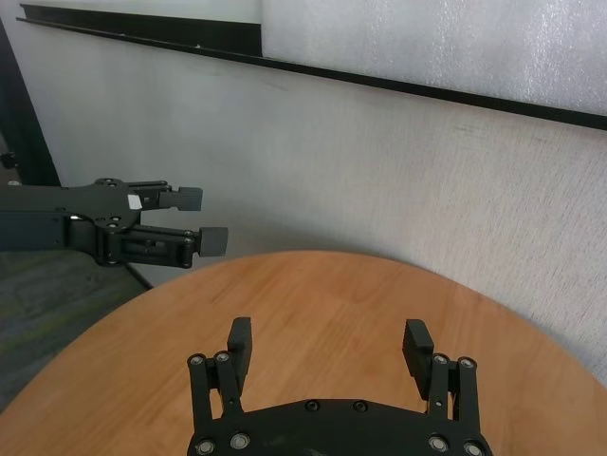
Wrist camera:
Input: From where this photo was taken, how far away is point (232, 147) in inches?
Output: 30.2 inches
Input: From where this photo was taken, how far away is point (117, 284) in inches?
Output: 65.5 inches
Input: Estimate depth: point (68, 151). Report lengths in inches.
Output: 66.4 inches
Input: Give me the depth of point (306, 131). Report lengths in inches.
Output: 23.7 inches
Input: Length of the straight line joining point (438, 126) and point (68, 151) in inches?
Output: 69.3 inches
Input: In terms of distance to the camera, which is greater: point (438, 126) or point (147, 424)?
Output: Point (438, 126)
Input: Quick one: depth of point (129, 57) in inches?
Output: 36.4 inches
